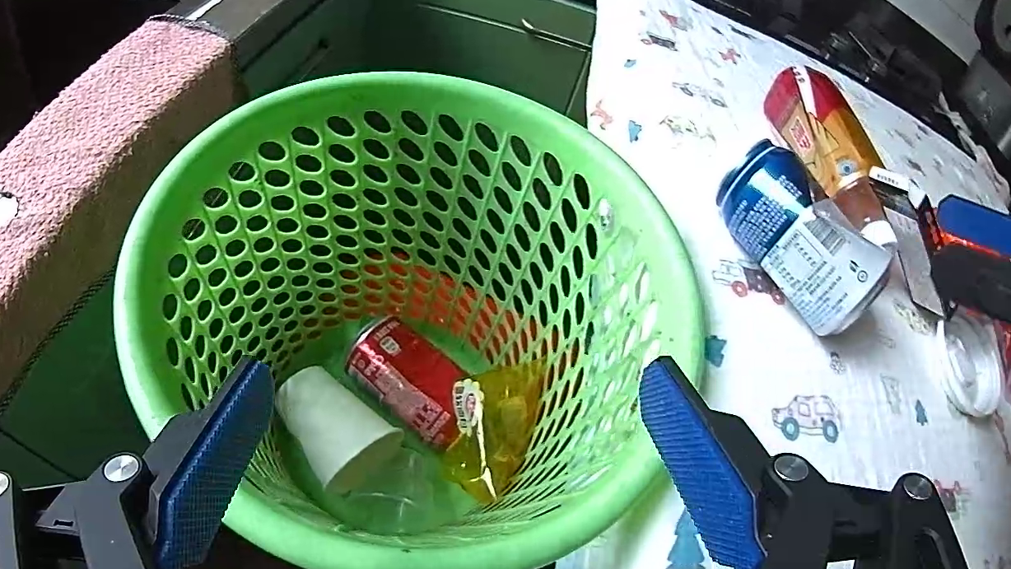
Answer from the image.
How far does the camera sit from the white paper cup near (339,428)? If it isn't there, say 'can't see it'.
approximately 32.8 cm
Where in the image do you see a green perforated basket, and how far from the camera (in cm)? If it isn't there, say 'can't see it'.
(371,104), 30.0 cm
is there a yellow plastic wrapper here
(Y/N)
Y
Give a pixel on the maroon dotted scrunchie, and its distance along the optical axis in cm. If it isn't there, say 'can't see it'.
can't see it
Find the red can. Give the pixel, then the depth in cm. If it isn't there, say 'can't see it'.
(407,380), 36.4 cm
